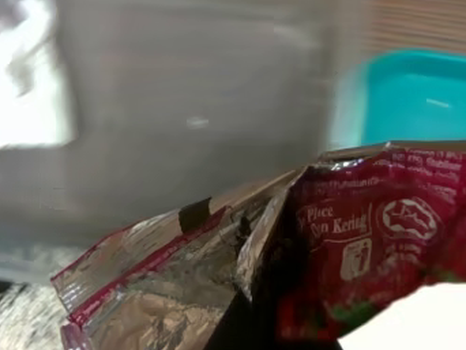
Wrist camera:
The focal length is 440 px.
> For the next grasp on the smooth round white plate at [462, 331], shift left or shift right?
right
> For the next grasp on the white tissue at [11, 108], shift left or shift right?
left
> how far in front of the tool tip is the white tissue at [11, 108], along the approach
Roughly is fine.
approx. 21 centimetres
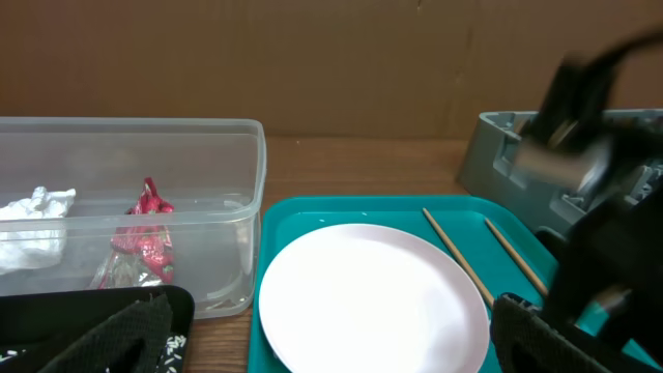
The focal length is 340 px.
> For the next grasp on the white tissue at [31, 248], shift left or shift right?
left
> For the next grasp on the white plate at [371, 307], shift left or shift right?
right
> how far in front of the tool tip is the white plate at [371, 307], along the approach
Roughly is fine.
approx. 15 centimetres
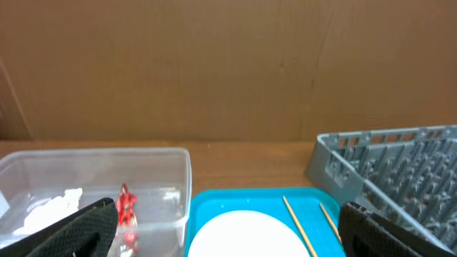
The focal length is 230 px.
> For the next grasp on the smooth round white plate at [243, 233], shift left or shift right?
right
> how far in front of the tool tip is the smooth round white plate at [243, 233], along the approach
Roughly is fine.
approx. 21 centimetres
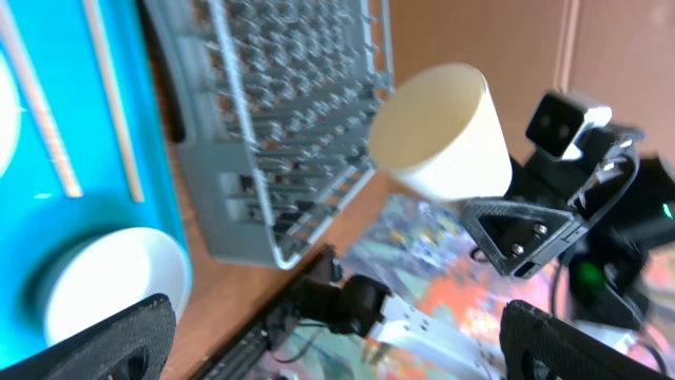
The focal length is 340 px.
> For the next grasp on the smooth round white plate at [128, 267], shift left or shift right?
left
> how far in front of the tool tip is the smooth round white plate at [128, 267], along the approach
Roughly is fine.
approx. 19 centimetres
